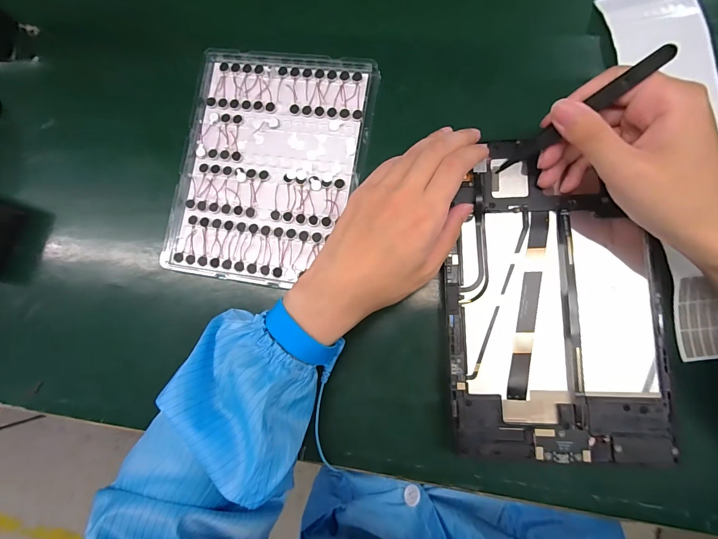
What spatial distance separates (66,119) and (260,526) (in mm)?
432

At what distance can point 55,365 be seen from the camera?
32.9 centimetres

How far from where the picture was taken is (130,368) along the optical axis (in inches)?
12.77

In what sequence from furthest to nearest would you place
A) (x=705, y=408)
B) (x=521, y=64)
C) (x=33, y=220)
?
(x=33, y=220), (x=521, y=64), (x=705, y=408)

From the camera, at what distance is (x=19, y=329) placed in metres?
0.335

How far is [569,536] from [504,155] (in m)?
0.421

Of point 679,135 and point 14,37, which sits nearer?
point 679,135

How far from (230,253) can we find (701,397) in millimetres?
398

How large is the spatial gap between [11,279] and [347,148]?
1.170 ft

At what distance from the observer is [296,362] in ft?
0.778

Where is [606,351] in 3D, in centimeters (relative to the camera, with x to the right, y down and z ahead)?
(20.1, 6.6, 27.9)

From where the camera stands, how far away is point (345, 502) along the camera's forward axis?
0.412 m

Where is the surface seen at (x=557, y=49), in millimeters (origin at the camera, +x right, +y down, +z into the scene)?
(178, -196, 309)

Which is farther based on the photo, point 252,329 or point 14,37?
point 14,37

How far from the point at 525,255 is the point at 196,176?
29.7cm

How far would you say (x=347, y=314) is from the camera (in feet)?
0.783

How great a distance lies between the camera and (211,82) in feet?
1.091

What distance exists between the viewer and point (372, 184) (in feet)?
0.815

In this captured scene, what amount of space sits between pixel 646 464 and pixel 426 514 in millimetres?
199

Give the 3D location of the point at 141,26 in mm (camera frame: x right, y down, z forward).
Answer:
(-243, -272, 385)

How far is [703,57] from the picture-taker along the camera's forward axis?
0.283m

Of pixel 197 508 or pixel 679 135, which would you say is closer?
pixel 679 135

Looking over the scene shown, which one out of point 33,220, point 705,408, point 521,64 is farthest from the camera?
point 33,220
